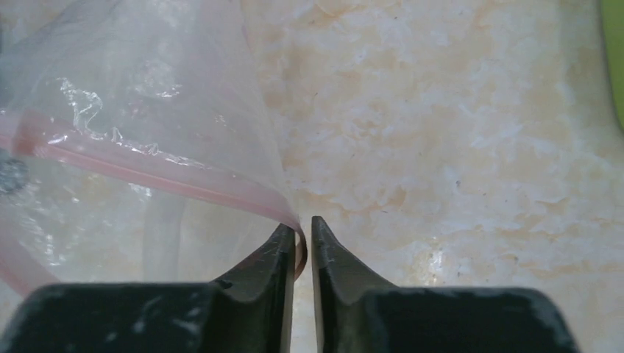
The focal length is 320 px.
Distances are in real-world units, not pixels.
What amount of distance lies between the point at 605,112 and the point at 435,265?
213 millimetres

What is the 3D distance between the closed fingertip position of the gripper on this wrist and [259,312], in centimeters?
10.6

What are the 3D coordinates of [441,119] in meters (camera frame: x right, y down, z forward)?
(0.125, -0.058, 0.308)

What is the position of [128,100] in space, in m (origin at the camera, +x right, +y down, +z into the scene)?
(-0.198, -0.084, 0.339)

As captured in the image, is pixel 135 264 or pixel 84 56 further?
pixel 84 56

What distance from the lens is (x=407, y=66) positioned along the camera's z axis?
31.9cm

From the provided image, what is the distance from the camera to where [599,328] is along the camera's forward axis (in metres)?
0.269

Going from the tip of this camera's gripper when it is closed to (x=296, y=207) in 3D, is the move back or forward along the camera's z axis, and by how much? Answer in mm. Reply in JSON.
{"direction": "forward", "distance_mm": 163}

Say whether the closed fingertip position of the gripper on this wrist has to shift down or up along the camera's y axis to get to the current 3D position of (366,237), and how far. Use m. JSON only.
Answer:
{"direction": "down", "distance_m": 0.035}

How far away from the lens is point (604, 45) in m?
0.301

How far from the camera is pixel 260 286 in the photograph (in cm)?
7.1

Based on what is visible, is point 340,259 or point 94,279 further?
point 94,279

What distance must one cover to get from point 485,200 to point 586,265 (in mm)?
100

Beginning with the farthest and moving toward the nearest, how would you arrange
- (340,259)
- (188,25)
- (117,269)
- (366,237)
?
(188,25), (117,269), (366,237), (340,259)

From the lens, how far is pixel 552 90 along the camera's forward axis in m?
0.301

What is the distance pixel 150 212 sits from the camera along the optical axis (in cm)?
33.0

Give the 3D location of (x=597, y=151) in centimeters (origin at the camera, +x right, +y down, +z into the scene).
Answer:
(26.2, -2.5, 28.9)

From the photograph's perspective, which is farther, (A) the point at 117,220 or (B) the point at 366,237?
(A) the point at 117,220

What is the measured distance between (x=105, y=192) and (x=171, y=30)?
190mm

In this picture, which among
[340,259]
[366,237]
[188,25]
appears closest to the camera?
[340,259]

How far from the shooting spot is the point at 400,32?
12.80 inches

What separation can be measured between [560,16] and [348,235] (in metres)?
0.300

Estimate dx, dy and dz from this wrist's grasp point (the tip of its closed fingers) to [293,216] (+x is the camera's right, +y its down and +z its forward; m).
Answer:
(-0.015, 0.018, 0.172)

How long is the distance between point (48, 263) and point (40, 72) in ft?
0.710

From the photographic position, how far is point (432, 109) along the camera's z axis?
311 millimetres

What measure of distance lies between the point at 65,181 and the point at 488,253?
1.438 feet

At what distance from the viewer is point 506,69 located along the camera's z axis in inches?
12.13
